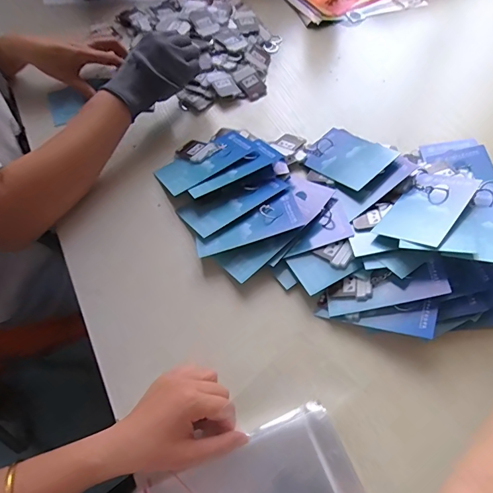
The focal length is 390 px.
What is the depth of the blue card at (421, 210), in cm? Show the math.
Opposite edges: (374, 230), (481, 182)
True size ≈ 14.1 cm
Size in pixels = √((481 - 374)² + (230 - 182)²) = 117 px
Depth = focal length × true size / size in pixels = 390 × 14.1 / 117 = 47.0 cm
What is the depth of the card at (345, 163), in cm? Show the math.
Opposite edges: (304, 165), (399, 155)
True size ≈ 13.2 cm
Size in pixels = √((399 - 304)² + (165 - 155)²) = 96 px
Depth = focal length × true size / size in pixels = 390 × 13.2 / 96 = 53.6 cm
